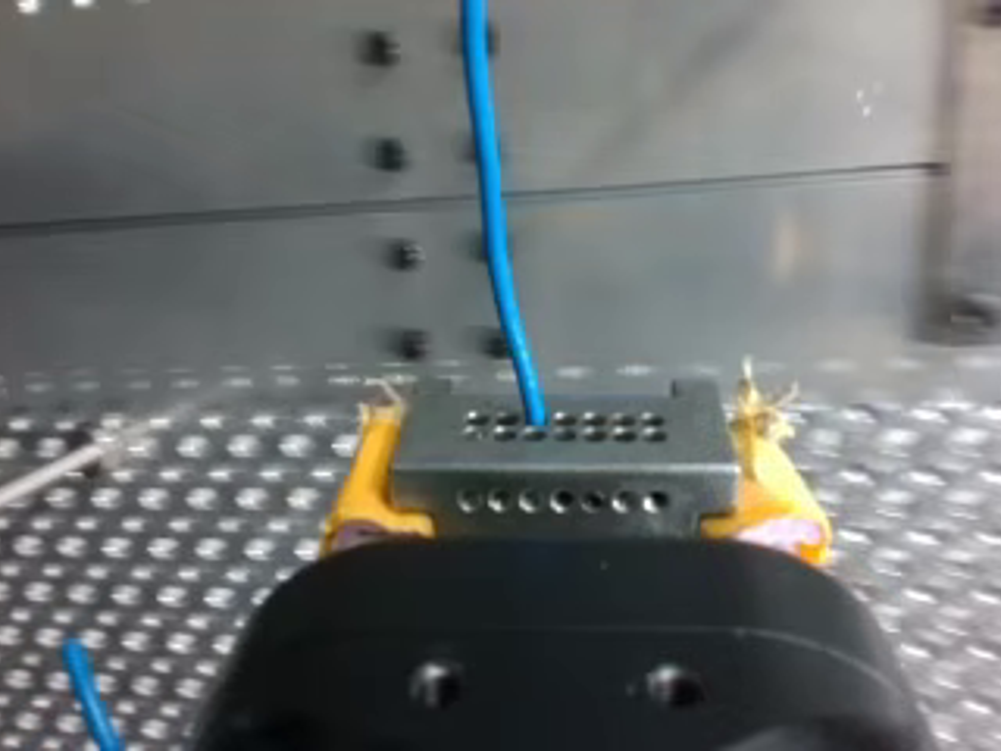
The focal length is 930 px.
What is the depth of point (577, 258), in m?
0.29
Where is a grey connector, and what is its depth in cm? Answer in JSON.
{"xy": [558, 455], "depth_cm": 11.8}
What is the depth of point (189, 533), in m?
0.35
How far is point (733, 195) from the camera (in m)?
0.28
